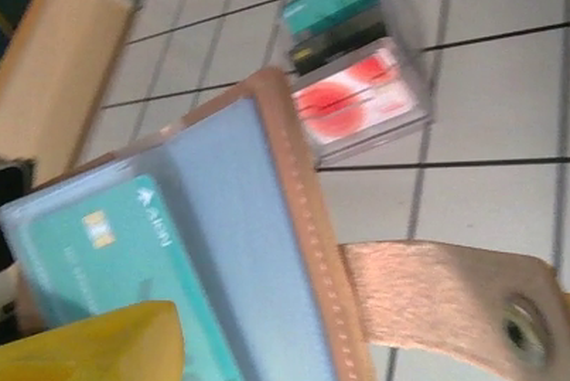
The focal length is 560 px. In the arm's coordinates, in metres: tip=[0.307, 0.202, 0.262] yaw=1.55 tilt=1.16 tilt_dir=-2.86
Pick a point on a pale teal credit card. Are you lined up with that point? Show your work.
Pale teal credit card: pixel (109, 251)
Going straight down, the gripper lands at: (396, 343)
Offset right in the image ≈ -0.099 m
Offset up in the image ≈ 0.040 m
Image right, in the arm's axes = (cos(yaw), sin(yaw)) = (cos(1.55), sin(1.55)) = (0.021, 1.000)
Image up, in the arm's axes = (-sin(yaw), cos(yaw)) = (-1.000, 0.021)
Move = offset right × image right + offset up × image up = -0.099 × (0.021, 1.000) + 0.040 × (-1.000, 0.021) = (-0.042, -0.098) m
Goal = tip + move = (0.307, 0.202) + (-0.042, -0.098) = (0.265, 0.104) m
Length of the move = √((-0.042)² + (-0.098)²) = 0.107 m
Lined up (within 0.02 m)? 0.107 ≥ 0.02, so no
